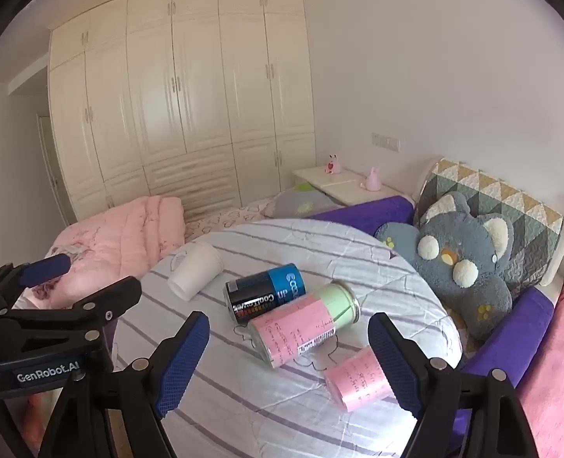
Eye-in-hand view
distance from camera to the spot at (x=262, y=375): 10.2 inches
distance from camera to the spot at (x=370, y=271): 16.3 inches
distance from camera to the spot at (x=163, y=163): 72.0 inches
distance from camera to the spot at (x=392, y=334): 3.4 inches
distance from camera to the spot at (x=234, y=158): 81.0 inches
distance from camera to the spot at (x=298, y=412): 8.3 inches
